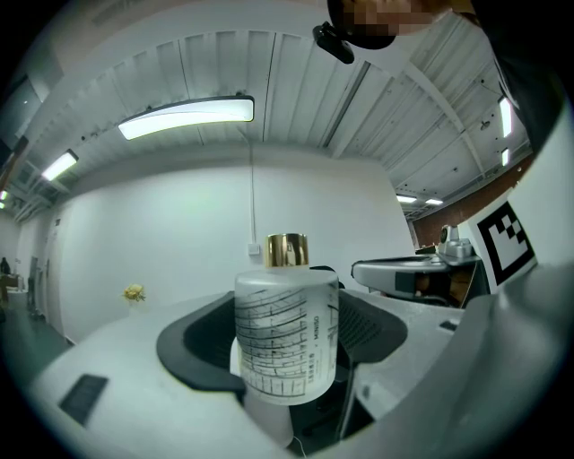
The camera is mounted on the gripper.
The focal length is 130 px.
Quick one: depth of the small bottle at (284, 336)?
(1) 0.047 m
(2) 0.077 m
(2) 0.077 m

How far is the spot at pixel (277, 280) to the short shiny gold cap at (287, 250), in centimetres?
2.3 cm

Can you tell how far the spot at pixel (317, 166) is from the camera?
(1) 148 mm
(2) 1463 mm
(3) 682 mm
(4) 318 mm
(2) 1463 mm

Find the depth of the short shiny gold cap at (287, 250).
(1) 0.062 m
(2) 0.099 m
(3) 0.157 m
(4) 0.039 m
(2) 0.099 m

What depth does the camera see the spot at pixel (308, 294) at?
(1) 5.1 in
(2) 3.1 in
(2) 3.1 in

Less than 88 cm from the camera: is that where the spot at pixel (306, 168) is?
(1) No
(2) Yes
(1) No

